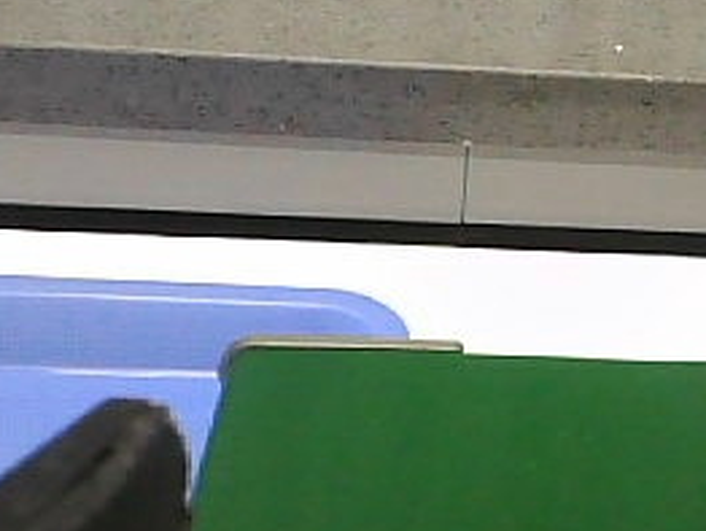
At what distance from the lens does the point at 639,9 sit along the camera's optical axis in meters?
0.66

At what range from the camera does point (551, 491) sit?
394 mm

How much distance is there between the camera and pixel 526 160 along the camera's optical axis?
619 mm

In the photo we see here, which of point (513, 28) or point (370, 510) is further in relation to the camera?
point (513, 28)

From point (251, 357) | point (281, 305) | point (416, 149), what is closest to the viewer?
point (251, 357)

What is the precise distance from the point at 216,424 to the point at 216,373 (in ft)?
0.41

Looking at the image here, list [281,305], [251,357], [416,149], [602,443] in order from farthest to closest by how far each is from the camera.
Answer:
[416,149] → [281,305] → [251,357] → [602,443]

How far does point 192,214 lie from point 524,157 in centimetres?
16.5

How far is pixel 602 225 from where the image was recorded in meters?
0.64

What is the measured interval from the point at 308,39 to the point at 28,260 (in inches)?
6.43

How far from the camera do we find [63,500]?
9.7 centimetres

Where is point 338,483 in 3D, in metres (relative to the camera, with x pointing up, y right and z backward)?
(-0.064, -0.004, -0.401)

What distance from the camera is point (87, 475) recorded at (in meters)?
0.10

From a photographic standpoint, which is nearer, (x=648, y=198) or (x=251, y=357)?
(x=251, y=357)

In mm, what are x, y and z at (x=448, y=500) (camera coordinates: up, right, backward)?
(-69, 28, -394)

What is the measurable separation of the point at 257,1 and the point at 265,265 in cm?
13.4

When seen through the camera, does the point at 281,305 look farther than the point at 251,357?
Yes

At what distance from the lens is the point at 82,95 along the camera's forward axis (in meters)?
0.62

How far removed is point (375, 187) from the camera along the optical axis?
25.17 inches

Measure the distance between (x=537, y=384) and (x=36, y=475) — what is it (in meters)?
0.35

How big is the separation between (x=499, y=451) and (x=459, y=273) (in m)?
0.23

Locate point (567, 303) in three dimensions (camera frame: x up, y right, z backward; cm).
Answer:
(-1.8, 9.8, -60.5)

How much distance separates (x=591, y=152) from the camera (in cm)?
61.0
